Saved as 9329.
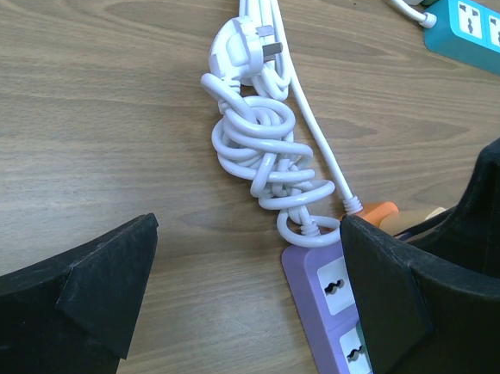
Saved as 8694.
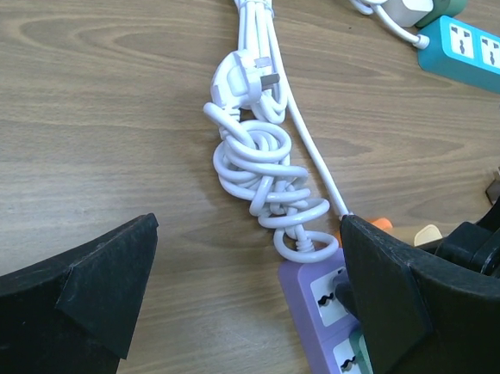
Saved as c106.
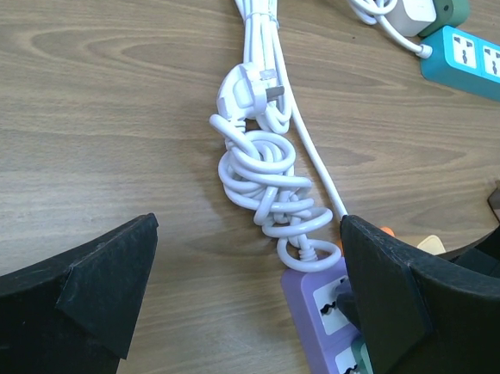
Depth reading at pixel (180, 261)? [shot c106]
24 centimetres

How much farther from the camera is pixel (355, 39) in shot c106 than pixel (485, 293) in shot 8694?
28 centimetres

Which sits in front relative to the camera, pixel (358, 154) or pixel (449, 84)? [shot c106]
pixel (358, 154)

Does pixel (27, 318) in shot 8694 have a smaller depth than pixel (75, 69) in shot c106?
yes

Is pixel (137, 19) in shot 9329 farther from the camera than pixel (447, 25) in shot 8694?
no

